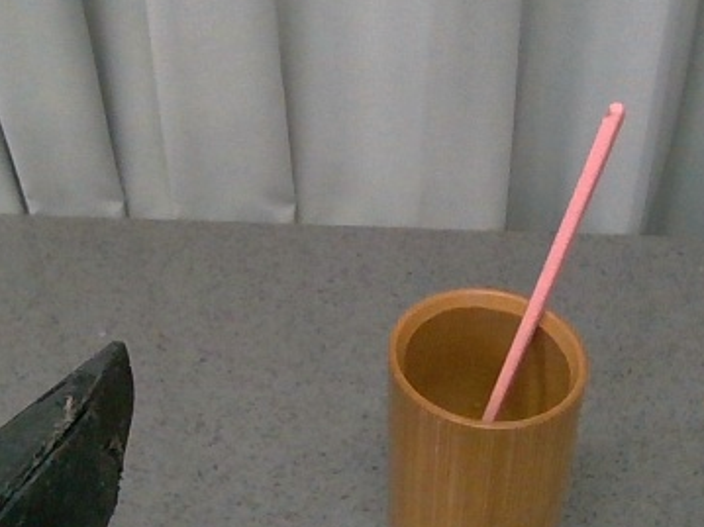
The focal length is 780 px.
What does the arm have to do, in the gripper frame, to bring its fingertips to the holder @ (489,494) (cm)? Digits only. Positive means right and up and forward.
(3.8, -19.2, 13.2)
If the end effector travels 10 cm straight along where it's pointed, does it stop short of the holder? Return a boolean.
true
